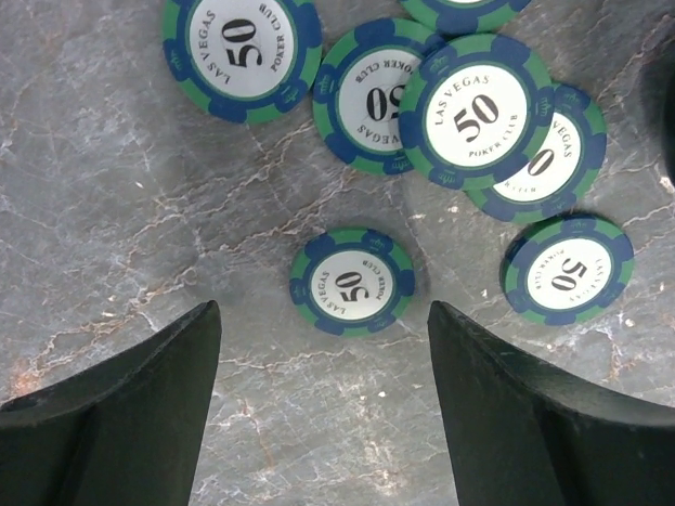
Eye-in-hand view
[request] Depth to the spot at x=140, y=282, please. Answer in cm. A rough figure will do. Write numbers in words.
[reply] fifteen centimetres
[request] What's the camera's distance to the spot at x=303, y=196, in cm? A rough figure will do. Write numbers in words.
[reply] fourteen centimetres
[request] In this image, which is closer: the spot at x=111, y=454 or the spot at x=43, y=365?
[reply] the spot at x=111, y=454
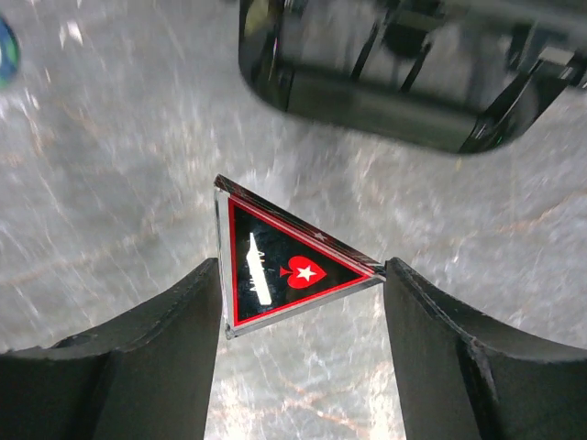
[request] Depth to the spot at x=410, y=133, please. Answer in cm. A rough figure will do. Write numbers in words.
[reply] nineteen centimetres
[request] What's the camera's distance to the spot at x=272, y=378, in cm? A rough figure will do. Write numbers in words.
[reply] twenty-six centimetres
[request] In this image, which is closer: the spot at x=230, y=413 or the spot at x=334, y=95?
[reply] the spot at x=334, y=95
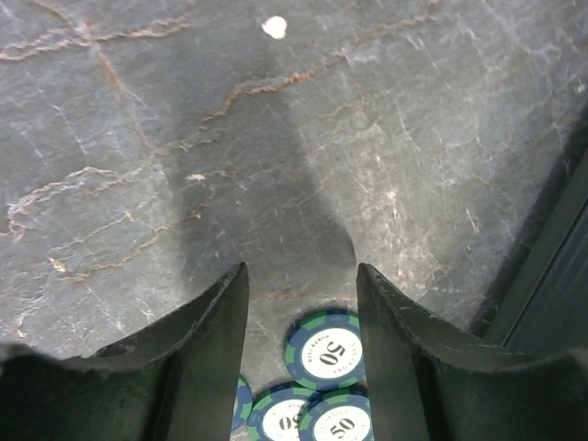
[request] Depth to the spot at x=461, y=19, please. Answer in cm. A rough figure will do. Write numbers in words.
[reply] thirteen centimetres
[request] What's the camera's distance to the spot at x=400, y=145, in cm? A rough figure will do. Write numbers in words.
[reply] fourteen centimetres
[request] In this image, which is closer: the spot at x=163, y=272 or the spot at x=207, y=365?
[reply] the spot at x=207, y=365
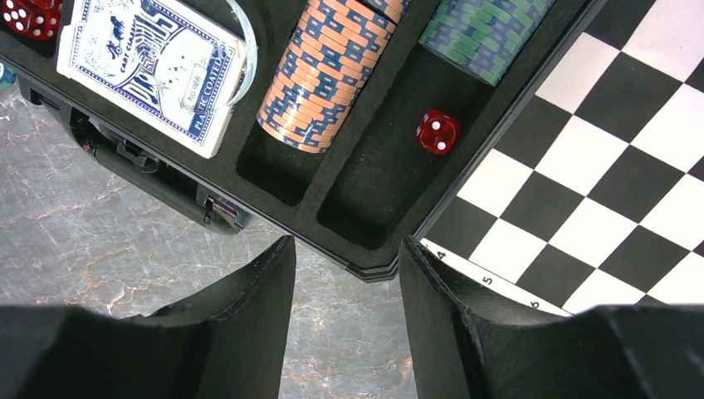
[request] Depth to the spot at x=165, y=194, please. Answer in cm. A rough figure will do. Write numbers in words.
[reply] twenty-five centimetres
[request] What's the camera's distance to the spot at x=378, y=47, in cm? A rough figure will do. Write numbers in words.
[reply] sixteen centimetres
[request] In this image, which is closer: the spot at x=623, y=136 or the spot at x=326, y=336?
[reply] the spot at x=623, y=136
